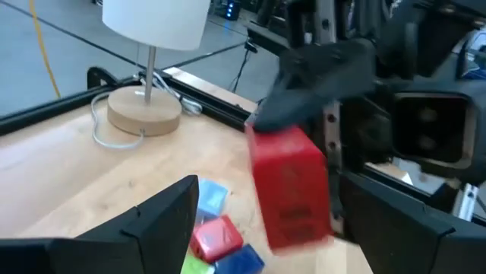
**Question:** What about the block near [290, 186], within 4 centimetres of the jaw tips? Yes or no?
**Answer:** yes

